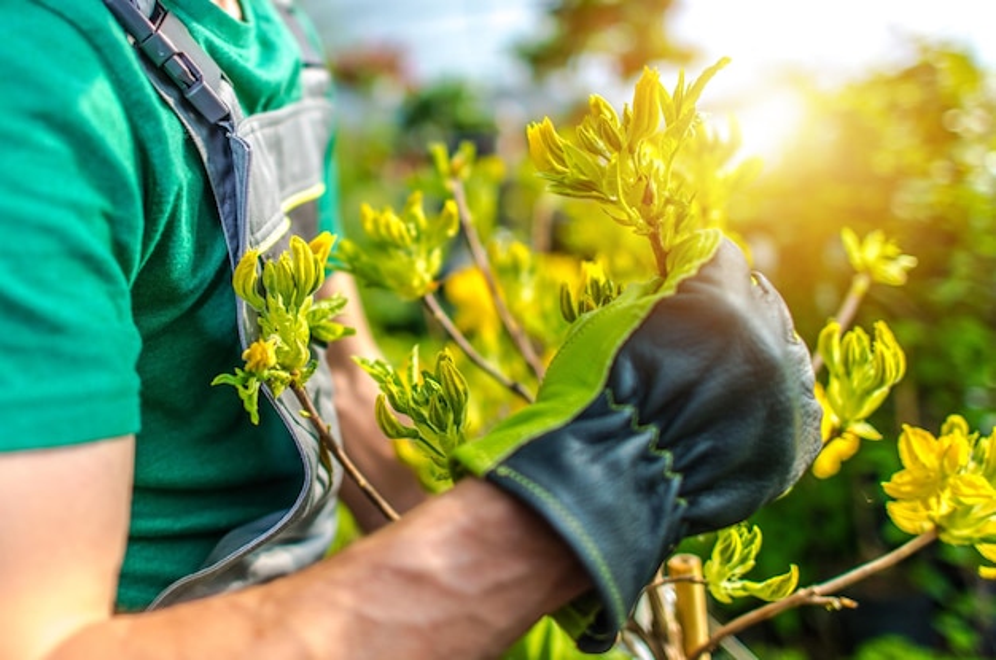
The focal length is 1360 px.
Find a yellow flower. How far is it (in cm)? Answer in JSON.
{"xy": [630, 159], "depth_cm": 60.7}
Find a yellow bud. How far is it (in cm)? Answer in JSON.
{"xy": [645, 108], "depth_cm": 59.5}
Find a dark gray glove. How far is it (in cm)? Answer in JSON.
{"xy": [657, 428], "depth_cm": 59.7}
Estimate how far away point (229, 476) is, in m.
0.75
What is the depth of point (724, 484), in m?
0.61
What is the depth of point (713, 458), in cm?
59.8
